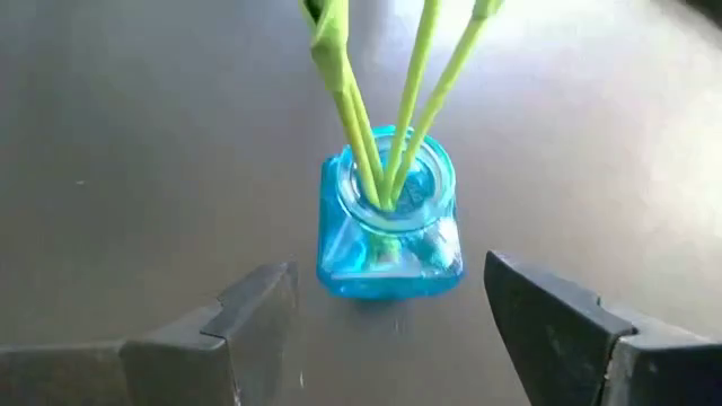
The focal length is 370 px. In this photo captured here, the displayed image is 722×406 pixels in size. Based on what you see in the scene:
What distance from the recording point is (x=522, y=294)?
9.0 cm

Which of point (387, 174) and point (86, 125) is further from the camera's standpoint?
point (86, 125)

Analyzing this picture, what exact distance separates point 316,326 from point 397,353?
0.056 m

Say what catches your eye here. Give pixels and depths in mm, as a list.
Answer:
- blue vase [389, 220]: 140 mm

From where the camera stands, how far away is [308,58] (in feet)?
1.117

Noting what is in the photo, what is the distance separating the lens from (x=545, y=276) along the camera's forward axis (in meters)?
0.090

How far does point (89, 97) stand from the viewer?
320 millimetres

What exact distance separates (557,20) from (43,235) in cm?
48.7

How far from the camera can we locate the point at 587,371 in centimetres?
6.7

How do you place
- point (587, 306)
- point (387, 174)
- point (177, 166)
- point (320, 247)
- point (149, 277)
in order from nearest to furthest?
point (587, 306) → point (387, 174) → point (320, 247) → point (149, 277) → point (177, 166)

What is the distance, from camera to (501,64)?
339 mm

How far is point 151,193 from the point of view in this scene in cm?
28.2

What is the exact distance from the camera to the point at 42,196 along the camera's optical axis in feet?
0.922

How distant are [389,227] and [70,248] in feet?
0.846

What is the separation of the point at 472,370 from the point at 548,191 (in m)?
0.148

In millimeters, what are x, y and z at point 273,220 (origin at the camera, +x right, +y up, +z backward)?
(-70, -12, -274)

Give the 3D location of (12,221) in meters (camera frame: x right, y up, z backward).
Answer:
(-0.266, -0.013, -0.273)
